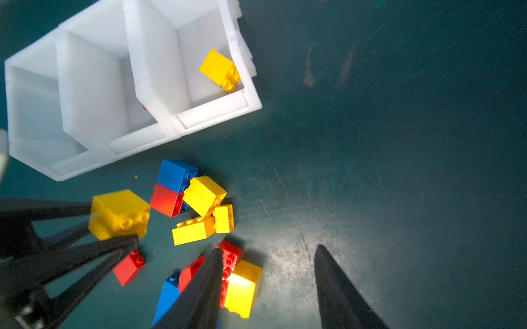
Is the yellow lego at pixel (x=218, y=67) beyond where the jaws end up after a 35 centimeters advance along their pointing direction? True or false?
Answer: False.
Tool tip moves 5 centimeters along its heading. Still short of the red lego at pixel (x=130, y=266) afterwards? True or false?
Answer: True.
L/R offset to the small blue brick at pixel (x=176, y=173) from the tips? In centimetres, please. Round it. Positive means right.
Answer: -12
Is the gripper going to be short of the small blue brick at pixel (x=176, y=173) even after moving 40 centimeters in the direction it points? True or false?
Answer: False.
Which horizontal and vertical shift centers the end effector on the yellow lego at pixel (x=218, y=67)? In centimetres, please. Round it. Use signs: + is right and down.
Answer: -6, -7
How big is the sideways gap from the hand to the red lego at pixel (x=130, y=266), and which way? In centimetres, please. Round it. Use signs: + is right.
Answer: -20
